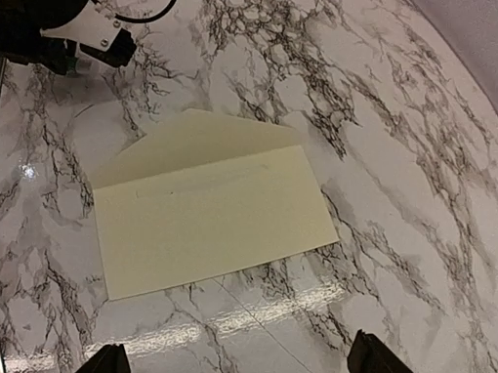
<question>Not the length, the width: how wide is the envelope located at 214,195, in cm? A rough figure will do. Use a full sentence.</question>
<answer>In reality, the envelope located at 214,195 is 22 cm wide.</answer>
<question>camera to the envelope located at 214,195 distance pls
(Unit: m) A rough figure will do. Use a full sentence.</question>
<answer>The envelope located at 214,195 has a depth from the camera of 0.32 m.</answer>
